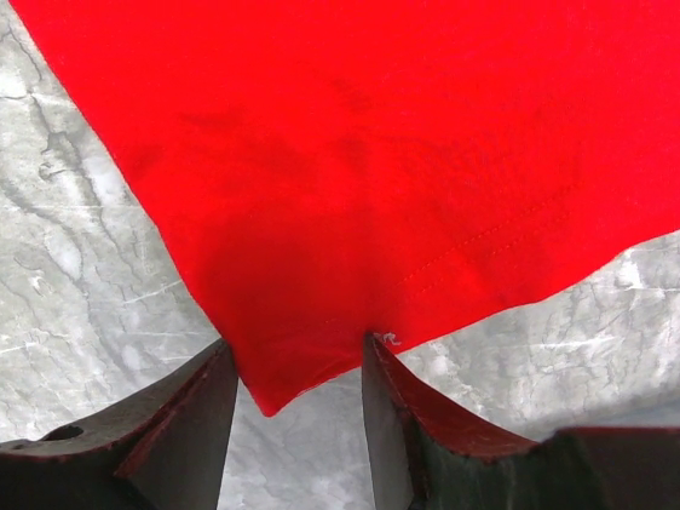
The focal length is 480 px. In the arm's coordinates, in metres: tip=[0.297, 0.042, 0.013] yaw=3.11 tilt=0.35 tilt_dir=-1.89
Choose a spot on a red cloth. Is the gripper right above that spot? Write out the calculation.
Red cloth: at (405, 168)
Going straight down, the gripper lands at: (297, 346)
Gap right in the image ~ 0.029 m
Gap up in the image ~ 0.056 m
Image right, in the arm's axes = (cos(yaw), sin(yaw)) = (cos(3.11), sin(3.11)) = (-1.000, 0.032)
Image up, in the arm's axes = (-sin(yaw), cos(yaw)) = (-0.032, -1.000)
Move = gap right * image right + gap up * image up = 0.029 * (-1.000, 0.032) + 0.056 * (-0.032, -1.000) = (-0.031, -0.055) m
Target = tip + move = (0.297, 0.042) + (-0.031, -0.055) = (0.266, -0.013) m
Length of the move = sqrt((-0.031)**2 + (-0.055)**2) = 0.063 m
Lined up (within 0.02 m)? 0.063 >= 0.02, so no
